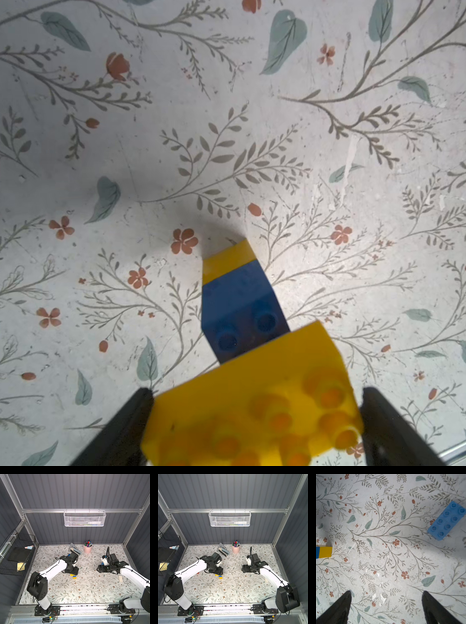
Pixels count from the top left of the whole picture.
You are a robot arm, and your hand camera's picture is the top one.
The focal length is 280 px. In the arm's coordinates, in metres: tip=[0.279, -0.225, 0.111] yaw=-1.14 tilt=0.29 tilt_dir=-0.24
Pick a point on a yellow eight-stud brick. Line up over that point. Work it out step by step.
Yellow eight-stud brick: pixel (256, 417)
Going straight down, the gripper lands at: (253, 401)
Error right in the picture ~ -0.002 m
Error up in the picture ~ 0.006 m, ignoring height (the point only appears below the landing spot because of the viewpoint)
Picture right, in the arm's axes = (cos(yaw), sin(yaw)) = (cos(-1.14), sin(-1.14)) = (0.418, -0.909)
Picture up, in the arm's axes = (-sin(yaw), cos(yaw)) = (0.909, 0.418)
Move = error right * picture right + error up * picture up = -0.002 * (0.418, -0.909) + 0.006 * (0.909, 0.418) = (0.005, 0.004) m
Goal = tip + move = (0.279, -0.225) + (0.005, 0.004) = (0.284, -0.221) m
Distance to move = sqrt(0.005**2 + 0.004**2) = 0.006 m
Lined up before moving (within 0.02 m)? 0.006 < 0.02, so yes
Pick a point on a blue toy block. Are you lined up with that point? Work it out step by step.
Blue toy block: pixel (240, 305)
Going straight down, the gripper lands at: (253, 401)
Error right in the picture ~ -0.001 m
Error up in the picture ~ 0.021 m
Picture right, in the arm's axes = (cos(yaw), sin(yaw)) = (cos(-1.14), sin(-1.14)) = (0.418, -0.909)
Picture up, in the arm's axes = (-sin(yaw), cos(yaw)) = (0.909, 0.418)
Move = error right * picture right + error up * picture up = -0.001 * (0.418, -0.909) + 0.021 * (0.909, 0.418) = (0.019, 0.010) m
Goal = tip + move = (0.279, -0.225) + (0.019, 0.010) = (0.298, -0.215) m
Distance to move = sqrt(0.019**2 + 0.010**2) = 0.021 m
Lined up (within 0.02 m)? 0.021 >= 0.02, so no
